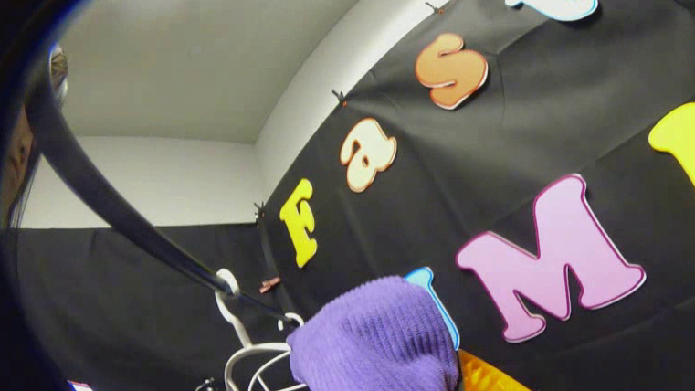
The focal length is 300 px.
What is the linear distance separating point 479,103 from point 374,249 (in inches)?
21.49

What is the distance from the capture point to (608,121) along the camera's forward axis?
0.375 m

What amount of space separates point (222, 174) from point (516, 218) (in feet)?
7.238

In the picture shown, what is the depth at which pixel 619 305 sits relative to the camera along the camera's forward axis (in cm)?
31.9

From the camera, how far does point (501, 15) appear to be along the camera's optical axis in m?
0.583

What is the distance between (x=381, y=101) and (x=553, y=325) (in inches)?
33.98

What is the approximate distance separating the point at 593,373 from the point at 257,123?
9.264 feet

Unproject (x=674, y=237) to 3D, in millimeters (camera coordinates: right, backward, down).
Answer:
(537, -251, 72)

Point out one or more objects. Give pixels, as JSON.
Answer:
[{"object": "black rail", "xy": [113, 202]}, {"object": "purple ribbed garment", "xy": [384, 365]}]

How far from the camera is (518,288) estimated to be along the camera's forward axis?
1.629 ft

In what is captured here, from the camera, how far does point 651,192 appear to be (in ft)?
0.979

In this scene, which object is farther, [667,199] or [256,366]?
[256,366]

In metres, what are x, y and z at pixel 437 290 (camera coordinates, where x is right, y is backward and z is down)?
(0.214, -0.662, 0.270)

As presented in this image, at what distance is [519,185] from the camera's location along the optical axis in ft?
1.720

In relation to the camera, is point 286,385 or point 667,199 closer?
point 667,199

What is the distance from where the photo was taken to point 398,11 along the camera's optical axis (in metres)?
1.393

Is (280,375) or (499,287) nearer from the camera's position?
(499,287)

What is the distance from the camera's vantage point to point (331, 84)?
1.739 metres
